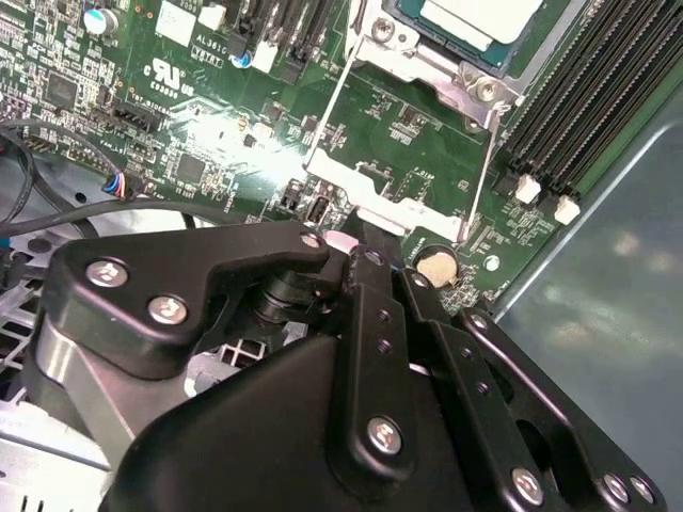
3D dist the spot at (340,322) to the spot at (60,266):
56mm
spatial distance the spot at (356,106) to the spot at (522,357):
115mm
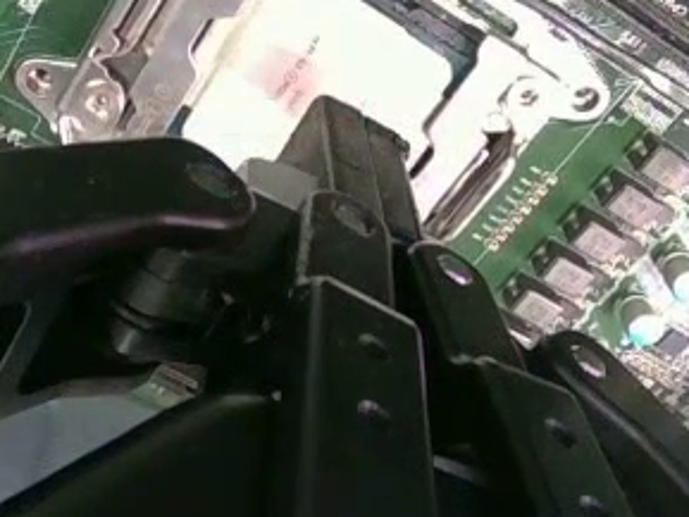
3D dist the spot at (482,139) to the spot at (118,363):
104mm
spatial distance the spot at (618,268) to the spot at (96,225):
149mm
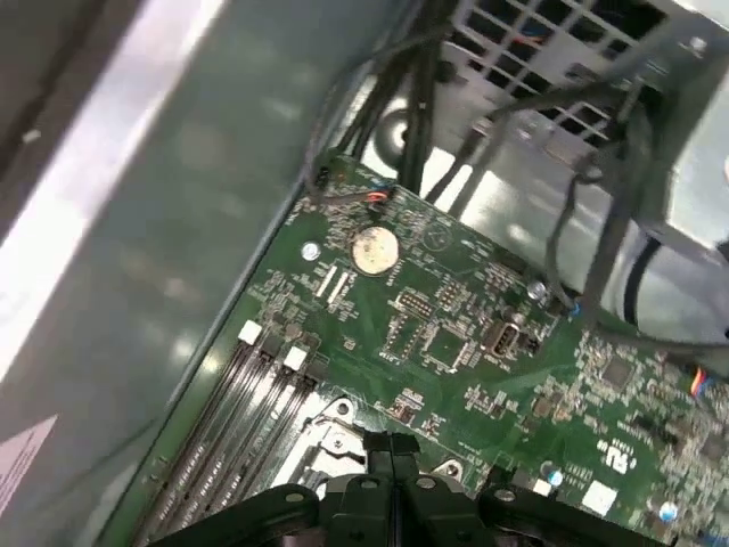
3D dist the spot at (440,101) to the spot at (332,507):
184mm
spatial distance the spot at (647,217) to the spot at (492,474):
131mm
